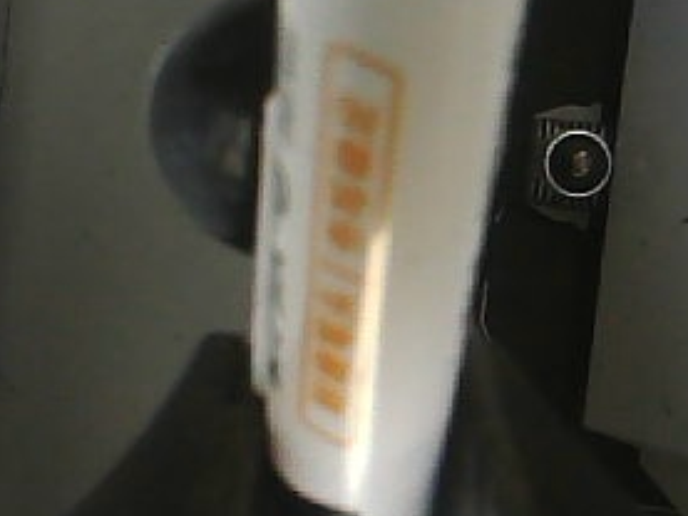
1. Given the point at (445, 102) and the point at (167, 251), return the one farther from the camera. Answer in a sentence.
Between the point at (167, 251) and the point at (445, 102), the one that lies farther from the camera is the point at (167, 251).
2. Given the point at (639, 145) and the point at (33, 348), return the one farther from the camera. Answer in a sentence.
Between the point at (33, 348) and the point at (639, 145), the one that lies farther from the camera is the point at (33, 348).
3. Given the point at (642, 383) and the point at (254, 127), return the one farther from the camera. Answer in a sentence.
Between the point at (254, 127) and the point at (642, 383), the one that lies farther from the camera is the point at (642, 383).
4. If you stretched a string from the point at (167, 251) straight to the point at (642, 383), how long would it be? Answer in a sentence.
Going straight from the point at (167, 251) to the point at (642, 383) covers 437 mm.
